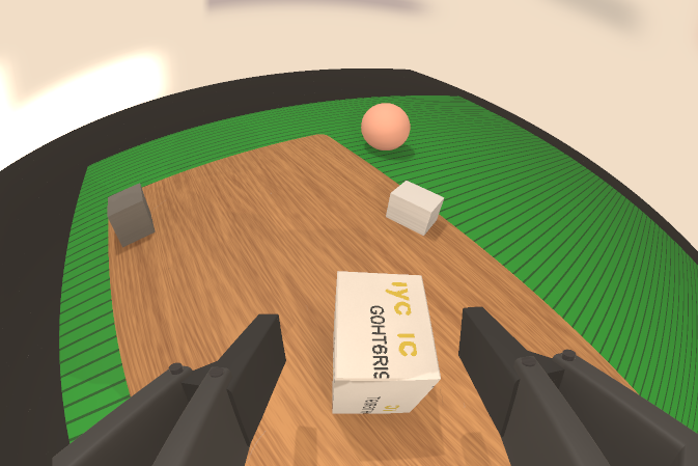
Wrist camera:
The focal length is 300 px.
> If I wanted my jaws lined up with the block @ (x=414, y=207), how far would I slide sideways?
Close to 4.1 cm to the right.
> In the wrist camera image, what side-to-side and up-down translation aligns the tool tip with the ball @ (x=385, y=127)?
It needs 2.2 cm to the right and 14.0 cm up.
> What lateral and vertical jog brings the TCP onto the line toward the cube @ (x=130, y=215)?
Translate 21.6 cm to the left and 5.2 cm up.
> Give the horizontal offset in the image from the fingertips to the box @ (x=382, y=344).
Roughly 0.5 cm to the right for the box @ (x=382, y=344).
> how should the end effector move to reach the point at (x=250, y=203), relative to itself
11.9 cm to the left, 4.9 cm up and 17.4 cm forward, relative to the hand.
